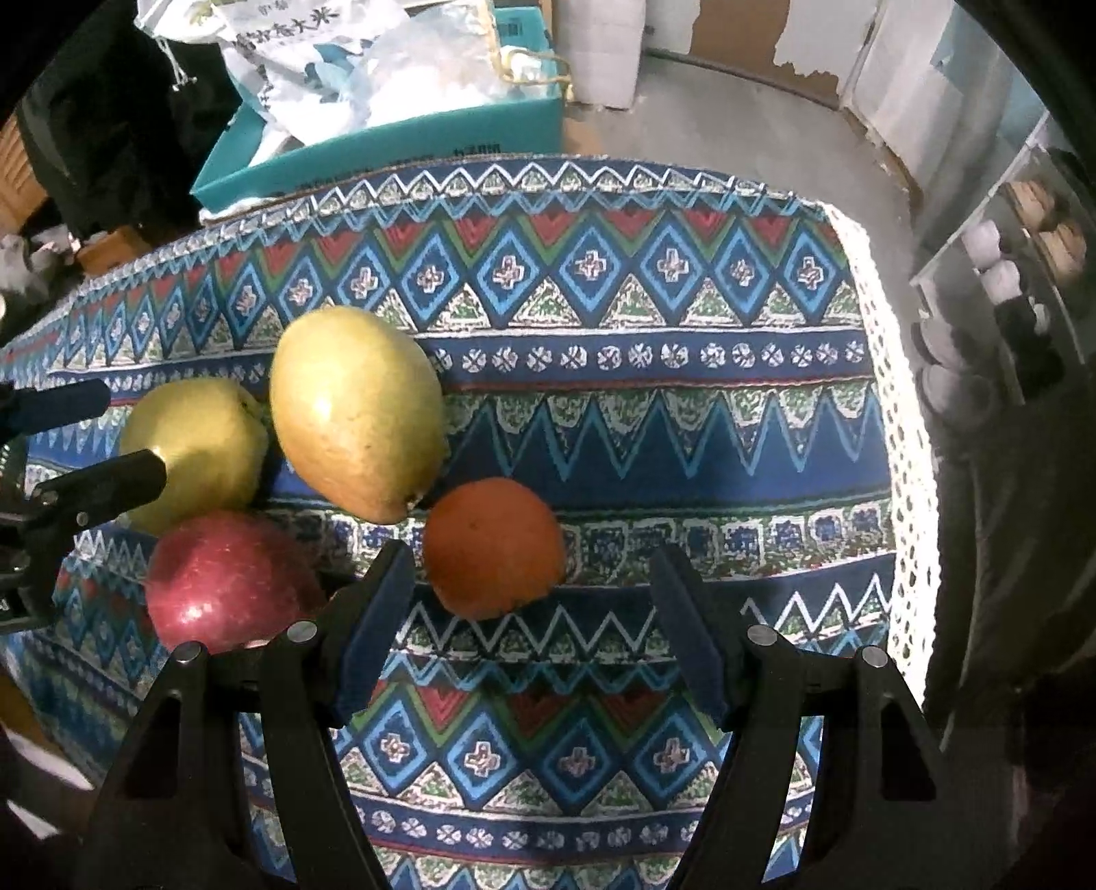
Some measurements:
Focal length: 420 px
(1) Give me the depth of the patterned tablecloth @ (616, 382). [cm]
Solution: approx. 16.7 cm
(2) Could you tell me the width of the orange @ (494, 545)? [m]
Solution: approx. 0.044 m
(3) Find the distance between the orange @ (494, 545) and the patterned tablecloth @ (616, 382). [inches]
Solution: approx. 3.3 in
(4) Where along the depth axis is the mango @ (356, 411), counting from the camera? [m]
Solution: approx. 0.115 m
